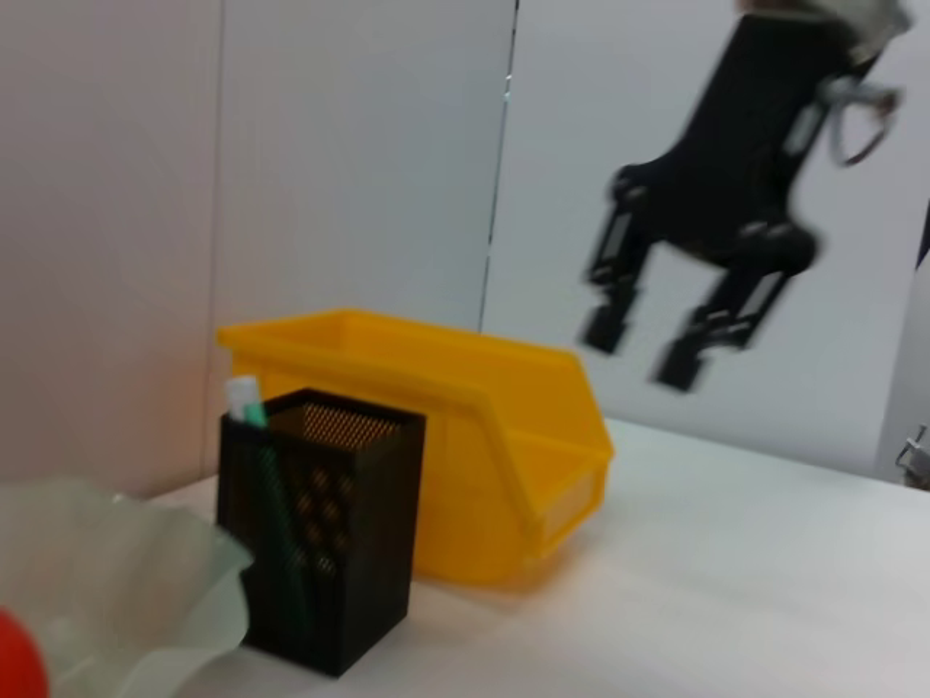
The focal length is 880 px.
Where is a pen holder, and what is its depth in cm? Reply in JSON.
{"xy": [321, 486], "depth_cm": 38.6}
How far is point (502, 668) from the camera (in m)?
0.426
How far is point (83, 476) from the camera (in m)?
0.533
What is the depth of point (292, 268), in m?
0.668
